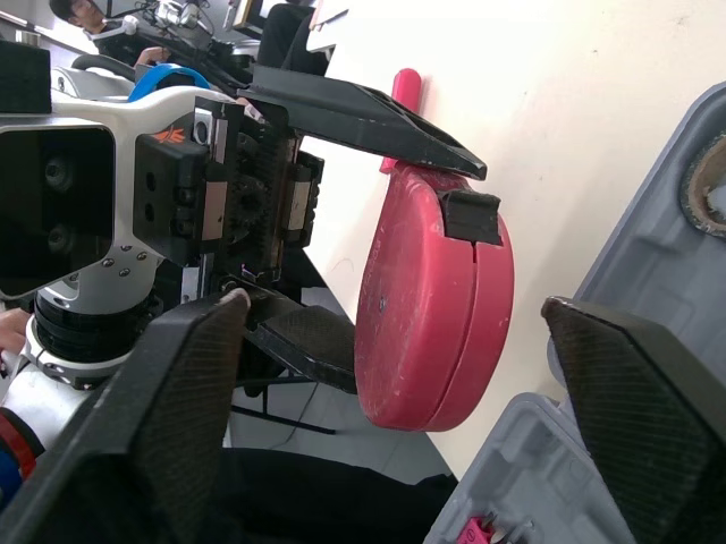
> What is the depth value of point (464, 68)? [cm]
34.0 centimeters
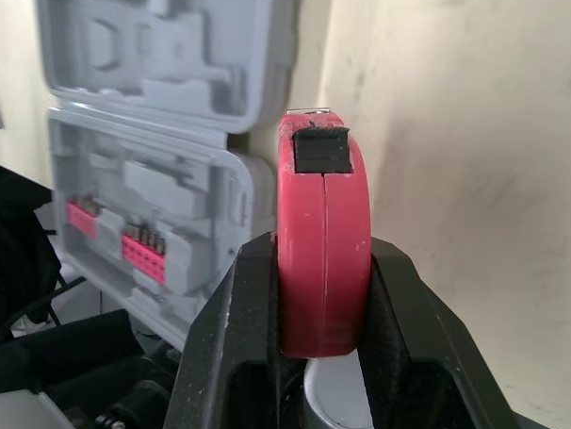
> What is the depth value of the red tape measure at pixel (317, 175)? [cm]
7.3 centimeters
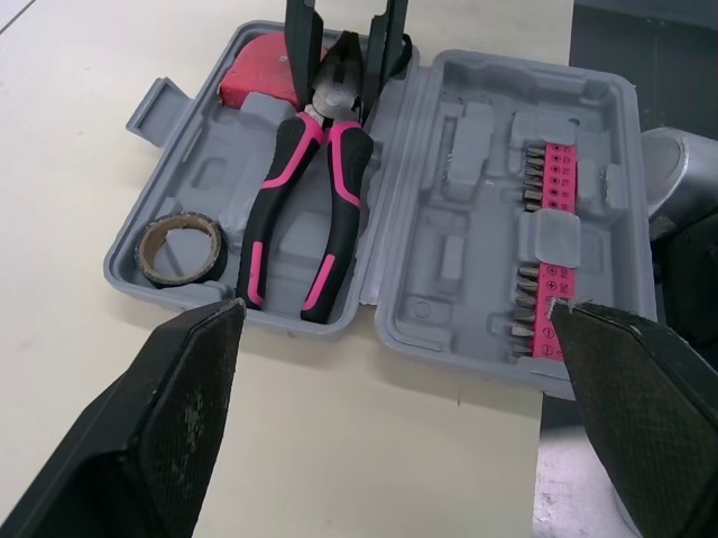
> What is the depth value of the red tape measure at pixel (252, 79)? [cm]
26.1 centimeters
